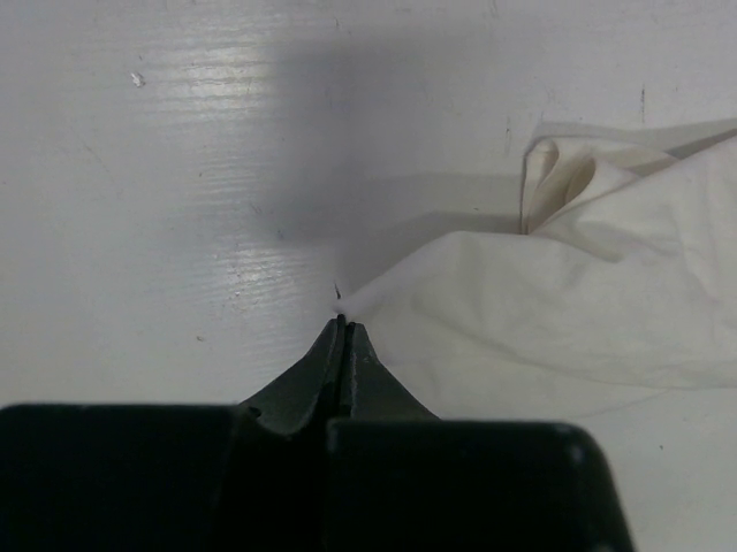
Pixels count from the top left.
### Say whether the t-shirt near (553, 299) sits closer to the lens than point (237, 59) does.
No

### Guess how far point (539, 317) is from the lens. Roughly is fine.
21 centimeters

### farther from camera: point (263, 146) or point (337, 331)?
Point (263, 146)

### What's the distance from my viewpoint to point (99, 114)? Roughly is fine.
17 centimeters

